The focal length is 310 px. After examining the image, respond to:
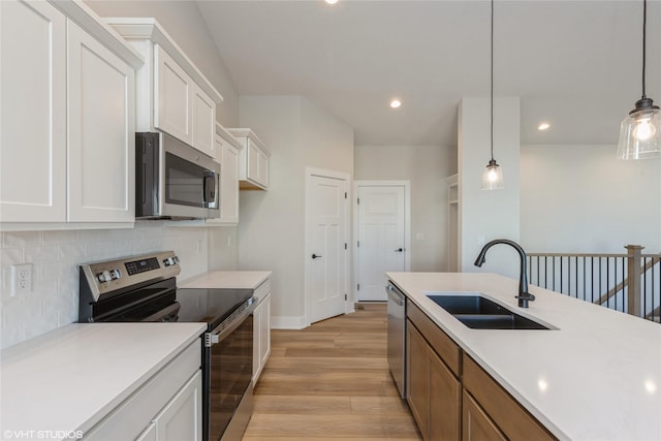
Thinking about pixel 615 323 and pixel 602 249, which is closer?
pixel 615 323

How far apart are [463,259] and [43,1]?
12.7ft

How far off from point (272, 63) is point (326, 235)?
223 centimetres

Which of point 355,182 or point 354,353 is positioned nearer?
point 354,353

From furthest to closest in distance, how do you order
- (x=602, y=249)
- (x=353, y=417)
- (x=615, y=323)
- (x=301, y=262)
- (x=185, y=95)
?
(x=602, y=249) → (x=301, y=262) → (x=353, y=417) → (x=185, y=95) → (x=615, y=323)

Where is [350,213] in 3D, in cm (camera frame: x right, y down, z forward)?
(31, -11, 472)

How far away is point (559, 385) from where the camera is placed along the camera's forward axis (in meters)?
0.86

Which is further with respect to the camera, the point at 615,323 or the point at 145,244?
the point at 145,244

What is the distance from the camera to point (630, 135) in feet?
4.88

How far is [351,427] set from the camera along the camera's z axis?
2.08m

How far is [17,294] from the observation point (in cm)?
116

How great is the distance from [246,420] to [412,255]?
3944mm

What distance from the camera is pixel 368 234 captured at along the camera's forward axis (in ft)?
17.6

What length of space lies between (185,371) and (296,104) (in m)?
3.43

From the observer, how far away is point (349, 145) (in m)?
4.72

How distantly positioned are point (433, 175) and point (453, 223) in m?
0.90

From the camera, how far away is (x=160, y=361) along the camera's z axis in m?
1.04

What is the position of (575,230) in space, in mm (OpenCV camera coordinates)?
(4020, 169, 5098)

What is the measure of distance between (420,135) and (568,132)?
2.17 metres

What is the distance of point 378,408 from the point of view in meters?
2.29

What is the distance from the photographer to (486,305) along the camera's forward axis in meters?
2.00

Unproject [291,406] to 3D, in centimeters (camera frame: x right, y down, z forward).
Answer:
(-29, 138, 230)

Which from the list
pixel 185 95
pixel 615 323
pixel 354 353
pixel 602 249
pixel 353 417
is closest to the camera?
pixel 615 323
